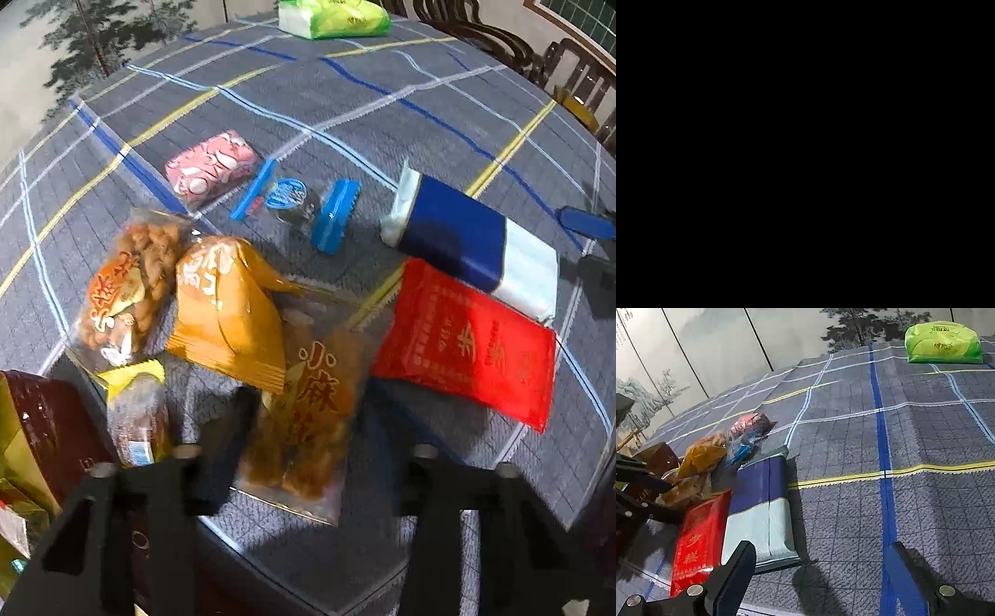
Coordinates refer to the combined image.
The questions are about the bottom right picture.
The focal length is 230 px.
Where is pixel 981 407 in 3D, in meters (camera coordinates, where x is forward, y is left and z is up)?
(0.186, -0.185, 0.064)

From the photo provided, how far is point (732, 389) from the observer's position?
0.692 meters

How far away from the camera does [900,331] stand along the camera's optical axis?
88.7 centimetres

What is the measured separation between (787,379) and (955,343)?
1.186ft

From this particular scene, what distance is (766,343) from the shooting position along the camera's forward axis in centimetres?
107.6

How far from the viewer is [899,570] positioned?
3.38 inches

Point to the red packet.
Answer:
(696, 541)

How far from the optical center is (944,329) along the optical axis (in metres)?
0.292

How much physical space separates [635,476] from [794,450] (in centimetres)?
20.4

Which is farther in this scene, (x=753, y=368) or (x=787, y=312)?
(x=753, y=368)

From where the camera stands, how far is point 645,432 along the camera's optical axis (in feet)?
5.729

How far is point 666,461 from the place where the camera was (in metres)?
0.331

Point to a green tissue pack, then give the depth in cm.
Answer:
[942, 343], 28.4 cm

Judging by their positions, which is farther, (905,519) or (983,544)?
(905,519)

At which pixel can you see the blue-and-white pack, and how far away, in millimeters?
[763, 507], 166 millimeters

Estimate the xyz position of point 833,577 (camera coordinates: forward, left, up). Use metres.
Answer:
(0.119, -0.015, -0.066)

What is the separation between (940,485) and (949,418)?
0.093 metres

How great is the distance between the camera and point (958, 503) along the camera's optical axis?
121 millimetres

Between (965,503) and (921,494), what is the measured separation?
0.032 metres
